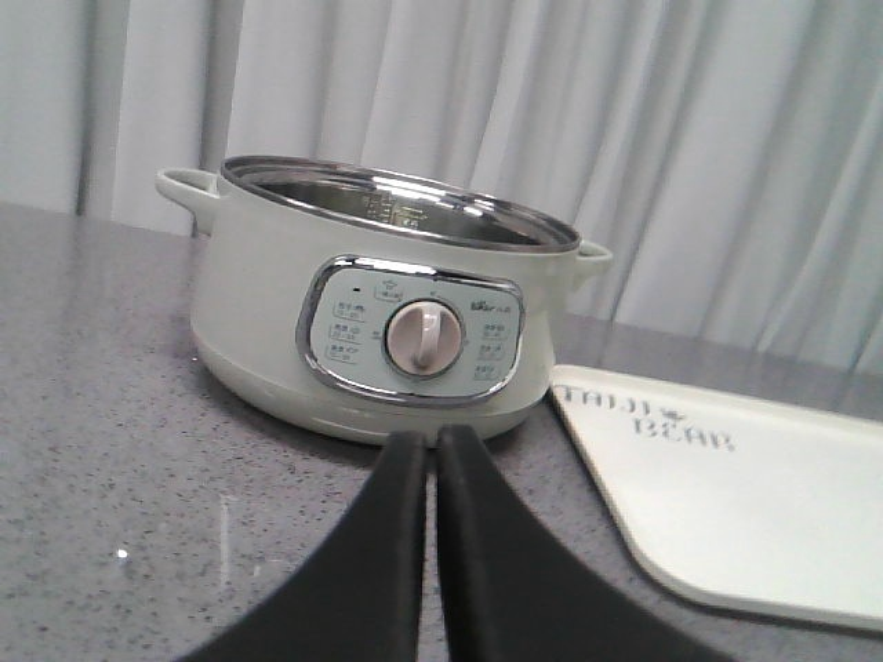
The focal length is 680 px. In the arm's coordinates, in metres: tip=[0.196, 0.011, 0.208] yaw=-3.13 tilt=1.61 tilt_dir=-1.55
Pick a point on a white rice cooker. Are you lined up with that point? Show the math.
White rice cooker: pixel (373, 304)
Where the gripper would land if lowered vertically: below the picture
Error right in the picture ≈ -0.012 m
Error up in the picture ≈ 0.220 m
Picture right, in the arm's axes = (cos(yaw), sin(yaw)) = (cos(-3.13), sin(-3.13)) = (-1.000, -0.012)
Picture up, in the arm's axes = (-sin(yaw), cos(yaw)) = (0.012, -1.000)
Move = error right * picture right + error up * picture up = -0.012 * (-1.000, -0.012) + 0.220 * (0.012, -1.000) = (0.015, -0.220) m
New position = tip + move = (0.196, 0.011) + (0.015, -0.220) = (0.211, -0.209) m
Distance to move = sqrt(0.015^2 + (-0.220)^2) = 0.221 m
Lined up (within 0.02 m)? 0.221 >= 0.02, so no
